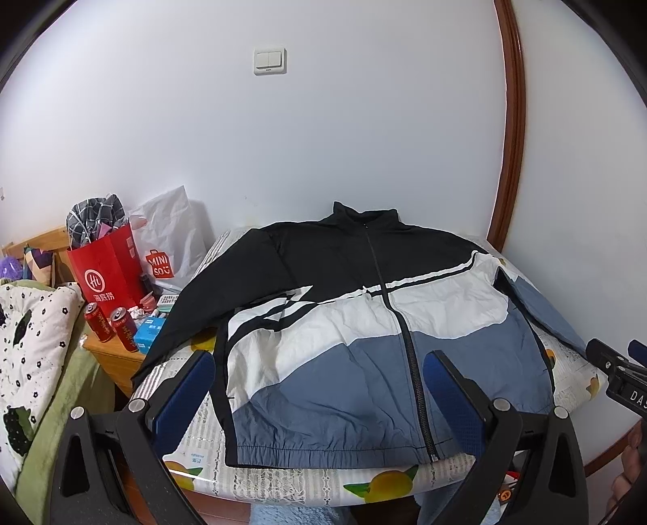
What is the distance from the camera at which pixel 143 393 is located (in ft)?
0.846

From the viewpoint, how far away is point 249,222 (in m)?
0.737

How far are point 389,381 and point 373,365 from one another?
30 mm

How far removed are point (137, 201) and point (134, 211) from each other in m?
0.187

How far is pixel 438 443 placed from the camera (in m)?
0.213

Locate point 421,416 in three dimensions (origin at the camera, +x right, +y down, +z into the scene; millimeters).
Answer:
(120, 166, 243)

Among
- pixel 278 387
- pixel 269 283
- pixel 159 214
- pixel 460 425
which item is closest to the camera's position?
pixel 460 425

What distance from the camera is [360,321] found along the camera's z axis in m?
0.370

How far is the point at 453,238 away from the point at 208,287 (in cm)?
68.6

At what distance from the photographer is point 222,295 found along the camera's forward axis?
42.4 centimetres

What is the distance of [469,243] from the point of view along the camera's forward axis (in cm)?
65.5

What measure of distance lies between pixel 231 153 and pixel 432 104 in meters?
0.593

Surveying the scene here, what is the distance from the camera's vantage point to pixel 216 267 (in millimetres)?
502

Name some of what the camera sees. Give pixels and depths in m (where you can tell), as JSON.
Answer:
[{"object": "red paper bag", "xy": [109, 271], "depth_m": 0.537}, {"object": "floral quilt", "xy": [32, 335]}, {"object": "white shopping bag", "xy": [170, 246], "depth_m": 0.630}, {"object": "zipped jacket", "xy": [344, 323], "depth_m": 0.366}, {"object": "small table", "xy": [283, 481], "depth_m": 0.190}, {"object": "wooden side table", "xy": [117, 355], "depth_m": 0.503}]

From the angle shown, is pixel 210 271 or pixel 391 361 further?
pixel 210 271

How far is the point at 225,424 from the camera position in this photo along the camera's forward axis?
0.737 ft

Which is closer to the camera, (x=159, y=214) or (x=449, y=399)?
(x=449, y=399)

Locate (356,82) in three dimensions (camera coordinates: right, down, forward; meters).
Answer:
(0.098, -0.519, 0.513)
